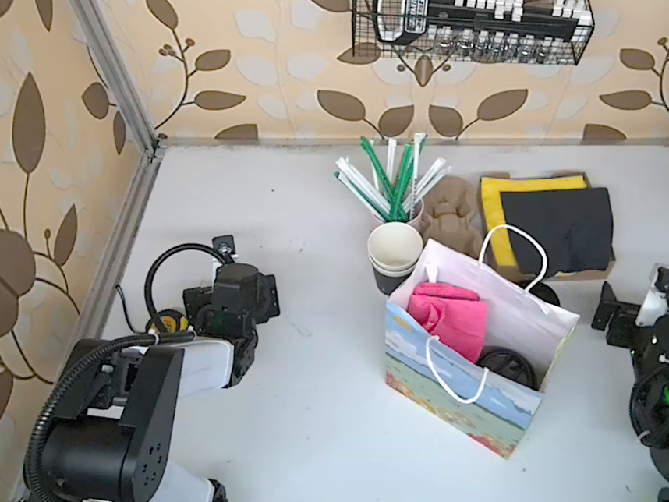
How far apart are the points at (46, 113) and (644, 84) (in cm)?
108.0
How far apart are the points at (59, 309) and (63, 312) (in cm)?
2.0
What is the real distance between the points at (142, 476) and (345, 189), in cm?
53.0
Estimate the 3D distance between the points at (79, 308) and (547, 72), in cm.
98.1
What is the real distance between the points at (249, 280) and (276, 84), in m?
0.515
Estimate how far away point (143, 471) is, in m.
0.457
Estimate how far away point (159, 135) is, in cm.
126.7
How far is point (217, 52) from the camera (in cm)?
109.7
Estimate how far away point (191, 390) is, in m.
0.591
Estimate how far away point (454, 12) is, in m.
0.845
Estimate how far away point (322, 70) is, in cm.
112.3
